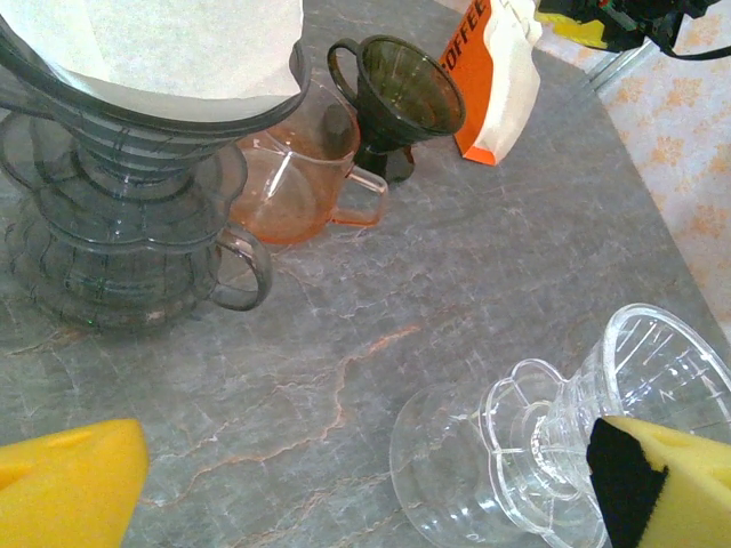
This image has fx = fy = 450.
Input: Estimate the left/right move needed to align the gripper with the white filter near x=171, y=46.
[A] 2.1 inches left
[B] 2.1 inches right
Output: A
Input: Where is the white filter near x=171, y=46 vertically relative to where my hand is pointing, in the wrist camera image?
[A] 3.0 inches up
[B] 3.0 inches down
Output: A
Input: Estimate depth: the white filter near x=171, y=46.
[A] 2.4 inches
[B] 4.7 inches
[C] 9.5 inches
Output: B
